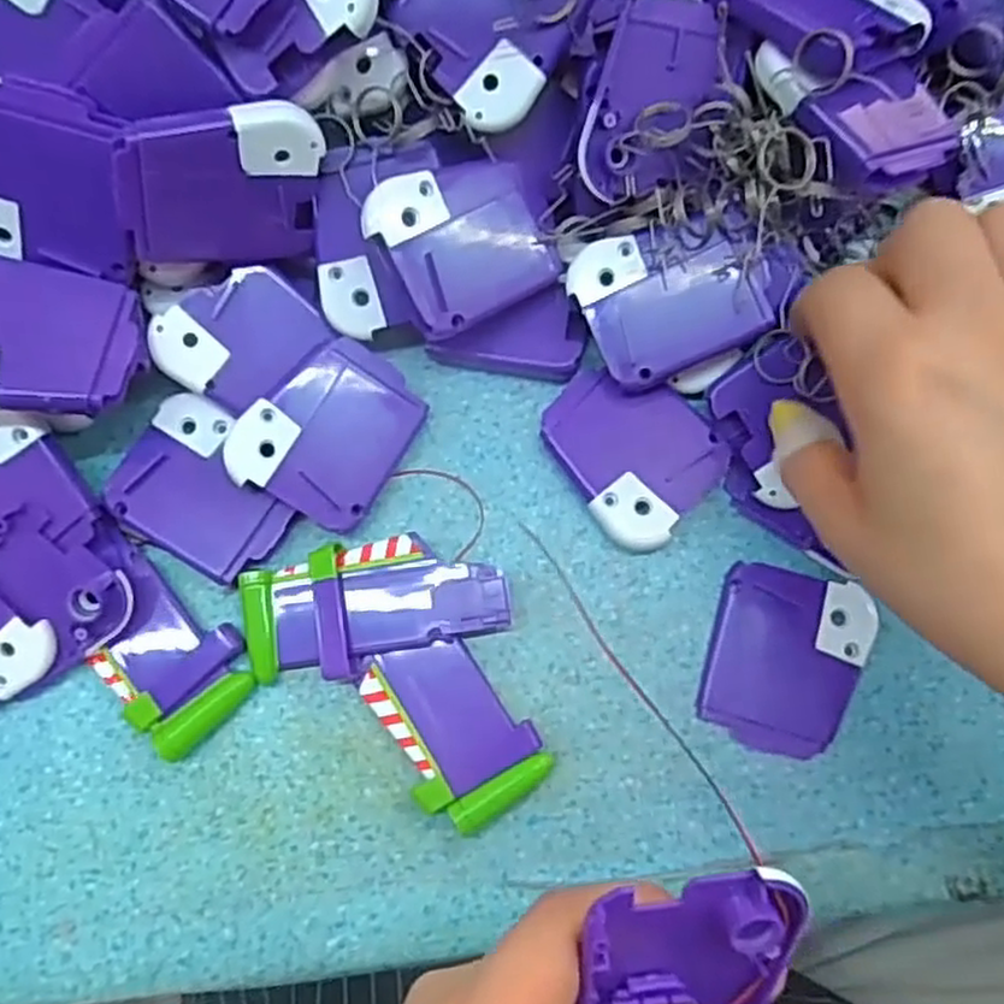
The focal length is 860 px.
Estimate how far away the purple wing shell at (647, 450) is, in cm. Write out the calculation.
Opposite edges: (565, 385), (690, 510)
Real span ≈ 6.3 cm
Span in pixels = √((690 − 565)² + (510 − 385)²) = 177 px
Distance = focal length × real span ÷ span in pixels = 860 × 6.3 ÷ 177 = 30.6 cm
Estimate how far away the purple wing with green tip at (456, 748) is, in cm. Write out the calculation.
Opposite edges: (378, 654), (491, 822)
Real span ≈ 6.8 cm
Span in pixels = √((491 − 378)² + (822 − 654)²) = 202 px
Distance = focal length × real span ÷ span in pixels = 860 × 6.8 ÷ 202 = 29.0 cm
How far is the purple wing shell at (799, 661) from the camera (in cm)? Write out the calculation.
Opposite edges: (806, 575), (764, 752)
Real span ≈ 6.2 cm
Span in pixels = √((806 − 764)² + (752 − 575)²) = 182 px
Distance = focal length × real span ÷ span in pixels = 860 × 6.2 ÷ 182 = 29.3 cm
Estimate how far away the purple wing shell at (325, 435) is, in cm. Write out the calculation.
Opposite edges: (371, 354), (280, 501)
Real span ≈ 6.0 cm
Span in pixels = √((371 − 280)² + (501 − 354)²) = 173 px
Distance = focal length × real span ÷ span in pixels = 860 × 6.0 ÷ 173 = 29.8 cm
